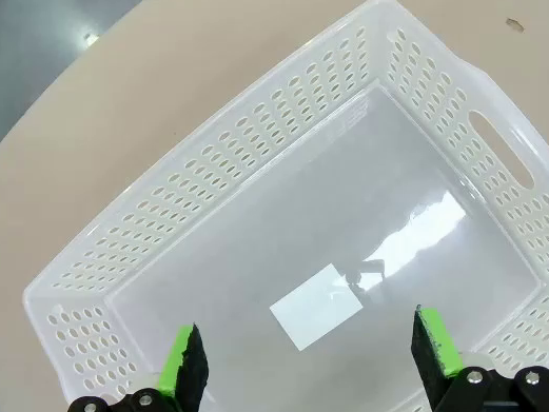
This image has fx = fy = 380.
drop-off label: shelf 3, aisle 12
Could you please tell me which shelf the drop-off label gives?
The drop-off label gives shelf 3.

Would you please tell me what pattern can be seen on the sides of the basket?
The sides have rows of small oval holes.

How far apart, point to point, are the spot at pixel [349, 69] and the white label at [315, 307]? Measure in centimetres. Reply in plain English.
Straight line: 15.5 cm.

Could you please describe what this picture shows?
A white plastic basket with perforated sides sits on a tan surface, with a white rectangular piece lying inside it and two black and green gripper fingers at the bottom edge.

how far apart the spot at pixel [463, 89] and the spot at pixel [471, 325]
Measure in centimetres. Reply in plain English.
approx 15.7 cm

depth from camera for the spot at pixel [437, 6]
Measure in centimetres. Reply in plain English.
Roughly 27.3 cm from the viewpoint.

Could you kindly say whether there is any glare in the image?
Yes, there is a bright reflection on the shiny floor of the basket, towards the right.

